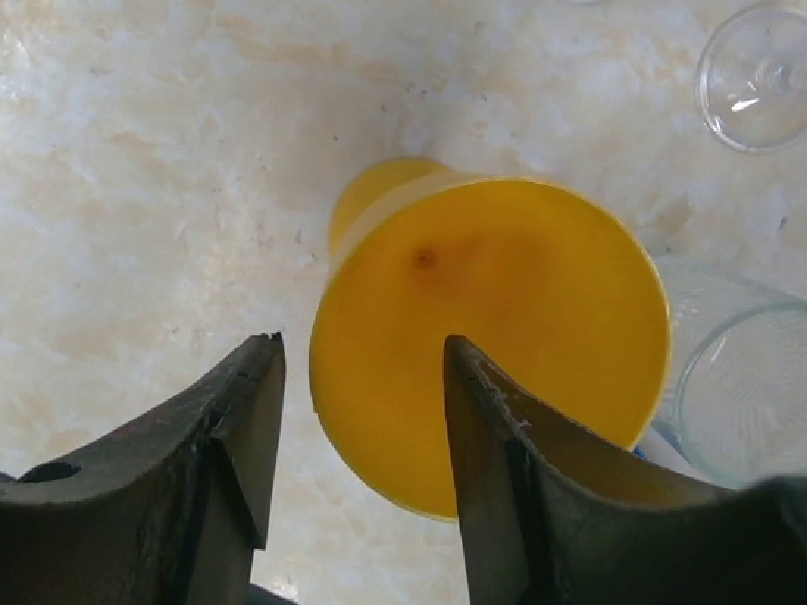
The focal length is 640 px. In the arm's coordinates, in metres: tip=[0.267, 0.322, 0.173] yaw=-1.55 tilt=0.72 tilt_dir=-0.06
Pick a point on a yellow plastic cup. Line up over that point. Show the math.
Yellow plastic cup: at (490, 259)
Where the gripper would land: (341, 249)
Error right in the picture ≈ 0.051 m
Error up in the picture ≈ 0.007 m
Picture right, in the arm's axes = (cos(yaw), sin(yaw)) = (cos(-1.55), sin(-1.55)) = (0.021, -1.000)
Picture up, in the arm's axes = (-sin(yaw), cos(yaw)) = (1.000, 0.021)
Move = error right × picture right + error up × picture up = 0.051 × (0.021, -1.000) + 0.007 × (1.000, 0.021) = (0.008, -0.051) m
New position = tip + move = (0.267, 0.322) + (0.008, -0.051) = (0.275, 0.271) m
Length of the move = √(0.008² + (-0.051)²) = 0.052 m
Lined up before moving (within 0.02 m)? 0.052 ≥ 0.02, so no
